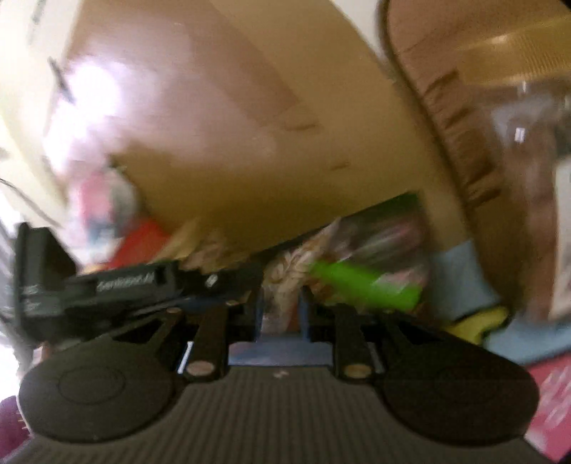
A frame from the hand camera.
Quick check: how far is the point at (339, 55) from the point at (383, 213), in mm? Tell me briefly.
Answer: 144mm or so.
Distance from camera to the point at (396, 166) minus distance to the point at (266, 3): what is it, in mm? Tell me briefly.
Answer: About 70mm.
Give the depth of the point at (131, 60) relative to the camera. Answer in mm. Answer in a sentence.
Answer: It's about 246mm away.
distance camera the point at (364, 143)
Answer in mm. Answer in a sentence.
Answer: I'd say 241mm.
